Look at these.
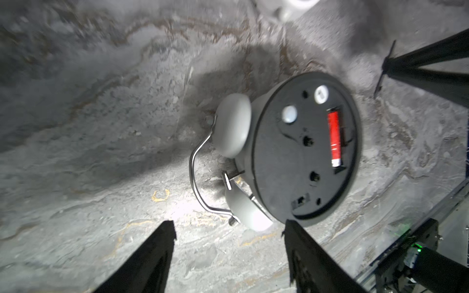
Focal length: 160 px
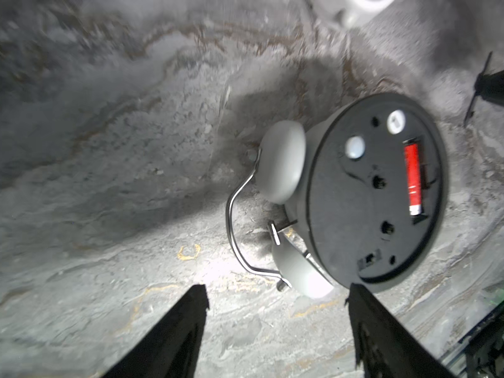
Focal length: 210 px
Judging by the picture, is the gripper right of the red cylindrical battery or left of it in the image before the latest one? Left
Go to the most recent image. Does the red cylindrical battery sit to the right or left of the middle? Right
